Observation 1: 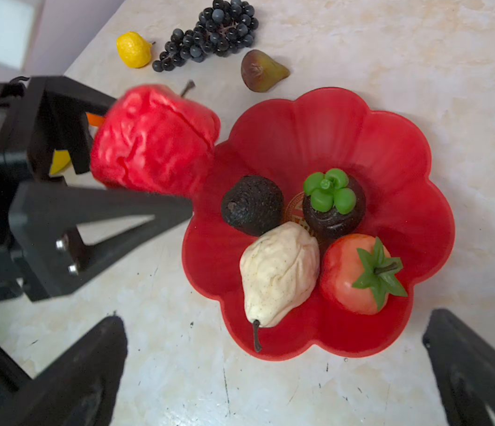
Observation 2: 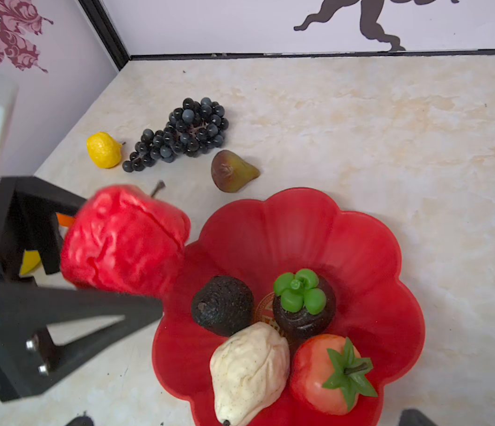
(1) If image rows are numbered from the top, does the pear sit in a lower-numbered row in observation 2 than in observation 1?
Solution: No.
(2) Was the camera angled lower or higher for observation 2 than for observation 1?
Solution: Higher.
